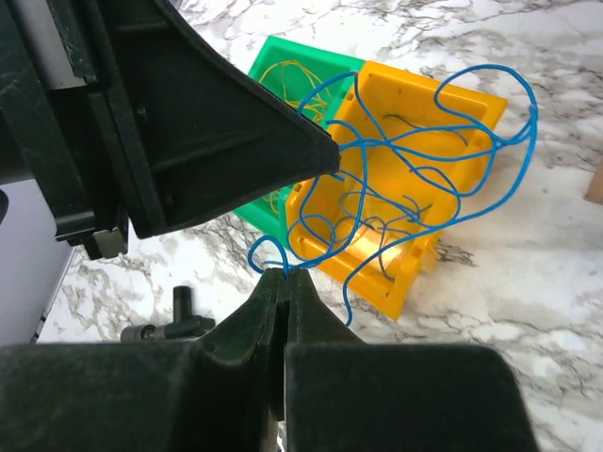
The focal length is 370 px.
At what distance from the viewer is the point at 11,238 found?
56.2cm

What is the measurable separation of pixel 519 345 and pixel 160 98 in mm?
301

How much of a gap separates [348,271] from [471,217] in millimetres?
118

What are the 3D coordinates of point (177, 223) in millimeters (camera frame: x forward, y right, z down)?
(125, -43, -1)

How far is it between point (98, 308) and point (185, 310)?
0.603 ft

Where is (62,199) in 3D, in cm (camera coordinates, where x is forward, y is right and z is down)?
(9.8, -6.4, -0.8)

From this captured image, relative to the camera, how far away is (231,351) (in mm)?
68

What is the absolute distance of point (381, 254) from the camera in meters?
0.349

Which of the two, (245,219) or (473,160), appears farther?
(245,219)

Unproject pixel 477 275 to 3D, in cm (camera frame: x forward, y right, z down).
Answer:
(30.9, 14.5, 4.0)

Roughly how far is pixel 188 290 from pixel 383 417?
442 mm

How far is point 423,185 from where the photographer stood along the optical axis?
34.3cm

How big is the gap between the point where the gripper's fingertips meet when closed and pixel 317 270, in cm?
23.3

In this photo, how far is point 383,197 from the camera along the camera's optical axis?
35.3 cm

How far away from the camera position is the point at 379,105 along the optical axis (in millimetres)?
339

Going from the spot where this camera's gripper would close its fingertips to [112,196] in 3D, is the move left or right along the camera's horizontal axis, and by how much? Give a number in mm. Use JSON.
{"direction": "left", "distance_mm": 52}

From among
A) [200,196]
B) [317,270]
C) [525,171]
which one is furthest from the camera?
[317,270]

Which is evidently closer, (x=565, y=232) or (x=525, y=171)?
(x=565, y=232)

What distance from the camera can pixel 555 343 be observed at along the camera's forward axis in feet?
0.898

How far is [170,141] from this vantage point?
0.124 m

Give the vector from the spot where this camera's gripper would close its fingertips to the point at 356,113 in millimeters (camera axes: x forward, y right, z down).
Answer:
(169, 51, -118)

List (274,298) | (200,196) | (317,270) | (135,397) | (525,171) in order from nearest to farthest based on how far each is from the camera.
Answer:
(135,397) → (274,298) → (200,196) → (525,171) → (317,270)

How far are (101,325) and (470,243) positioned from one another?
487 mm

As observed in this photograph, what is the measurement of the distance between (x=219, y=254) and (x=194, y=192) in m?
0.318

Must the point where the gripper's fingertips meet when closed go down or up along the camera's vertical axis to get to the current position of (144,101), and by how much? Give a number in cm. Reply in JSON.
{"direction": "up", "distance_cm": 5.9}

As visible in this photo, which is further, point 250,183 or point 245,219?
point 245,219

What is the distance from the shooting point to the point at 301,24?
1.529ft
